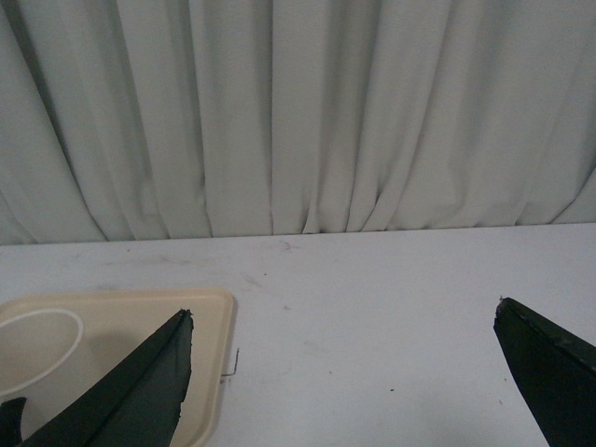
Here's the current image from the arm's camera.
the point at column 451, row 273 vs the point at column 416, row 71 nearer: The point at column 416, row 71
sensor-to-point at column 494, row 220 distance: 63.6 centimeters
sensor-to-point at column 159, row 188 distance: 54.7 centimeters
